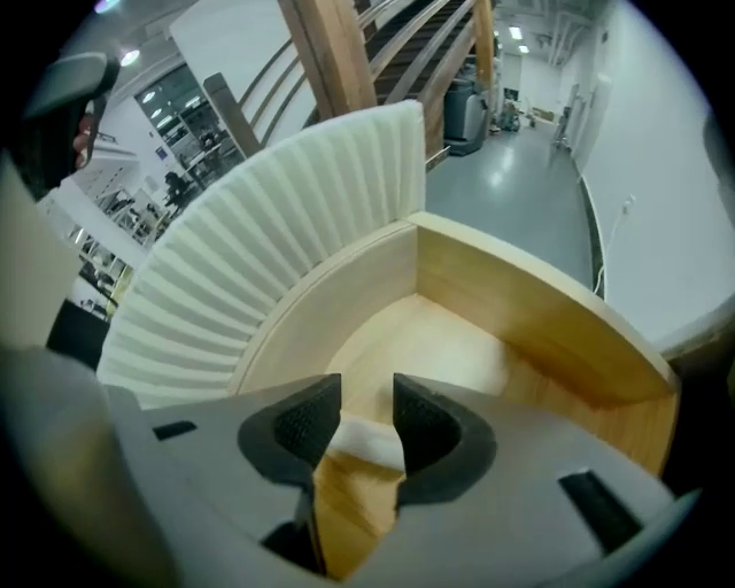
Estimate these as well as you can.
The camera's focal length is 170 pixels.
Operator: Which is the far one, the point at 515,249 or the point at 214,230?
Robot: It's the point at 515,249.
Operator: How far away from the viewer does the point at 445,252 sit?
Robot: Looks like 11.5 cm.
Operator: Camera-wise, the point at 512,281 or the point at 346,288, which is closer?
Robot: It's the point at 512,281.
Operator: What depth does the camera see the point at 469,190 at?
Robot: Looks like 100.4 cm.
Operator: What depth would a depth sensor at the camera report for the point at 332,164?
Robot: Maybe 7.5 cm.
Operator: dist the point at 469,190 to the point at 332,164?
Robot: Just about 134.4 cm.
Operator: Straight-line distance, the point at 346,288 to the point at 214,230?
Robot: The distance is about 9.2 cm.
